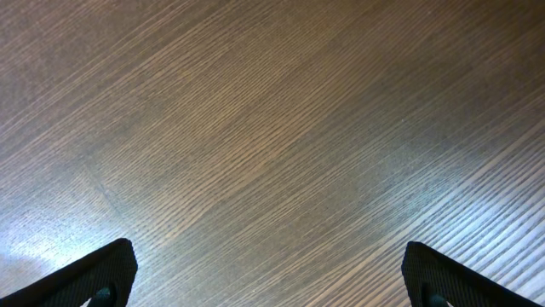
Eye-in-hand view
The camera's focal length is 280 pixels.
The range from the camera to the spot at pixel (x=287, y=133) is 9.7in.
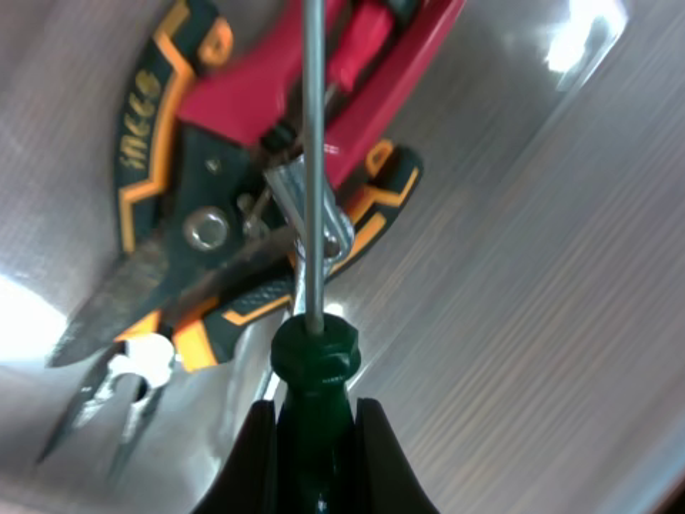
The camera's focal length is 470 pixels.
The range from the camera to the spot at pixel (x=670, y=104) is 8.1in.
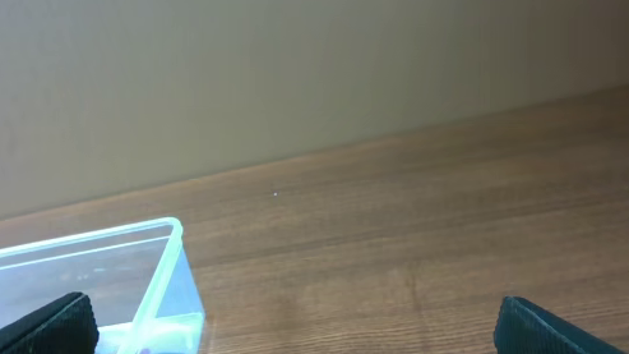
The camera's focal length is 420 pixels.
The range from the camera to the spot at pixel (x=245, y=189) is 22.7in.
